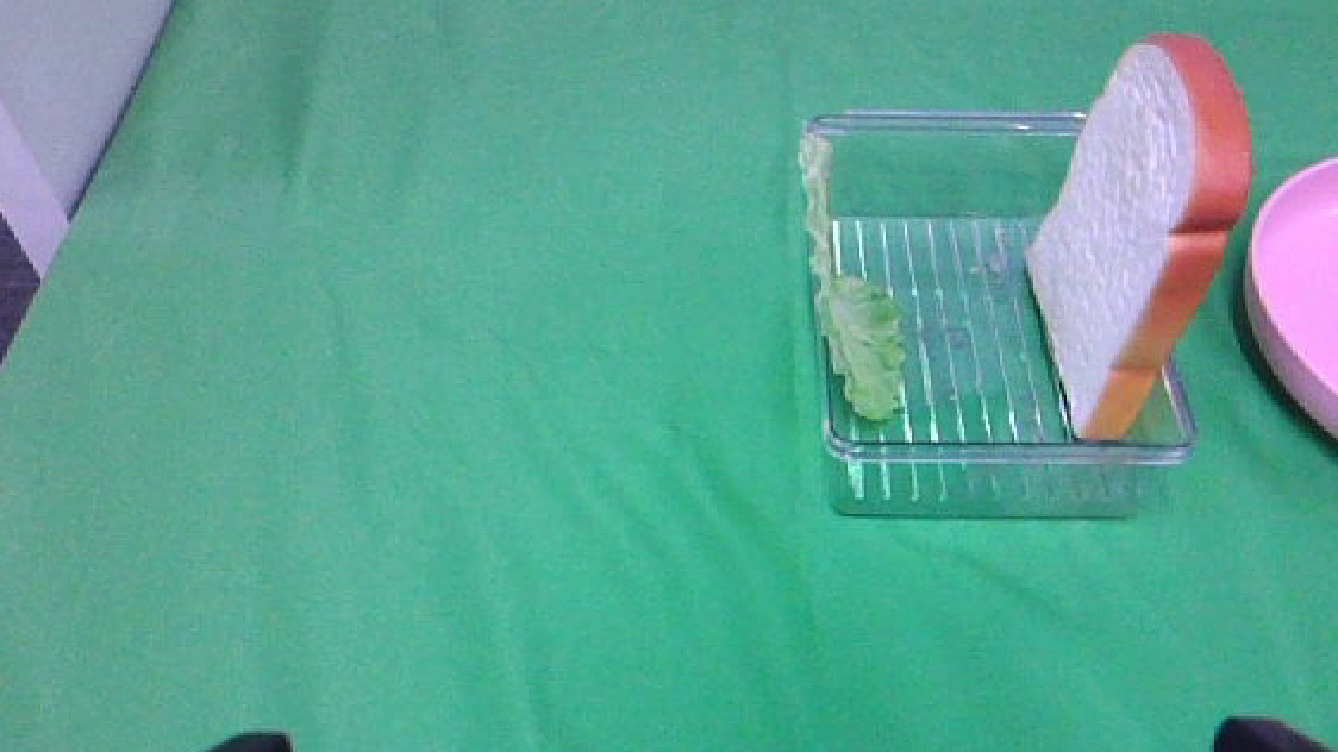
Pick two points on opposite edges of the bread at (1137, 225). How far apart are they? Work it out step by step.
True size ≈ 13.7 cm
Edges: (1065, 391), (1214, 51)
Size in the image = √((1214 - 1065)² + (391 - 51)²) = 371 px
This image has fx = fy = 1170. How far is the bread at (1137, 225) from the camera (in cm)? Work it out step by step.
Distance = focal length · true size / size in the image = 1170 · 13.7 / 371 = 43.2 cm
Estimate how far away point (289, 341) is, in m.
0.497
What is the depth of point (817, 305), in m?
0.456
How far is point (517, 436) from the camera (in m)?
0.472
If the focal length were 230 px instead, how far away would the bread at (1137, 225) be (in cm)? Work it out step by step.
Distance = focal length · true size / size in the image = 230 · 13.7 / 371 = 8.5 cm
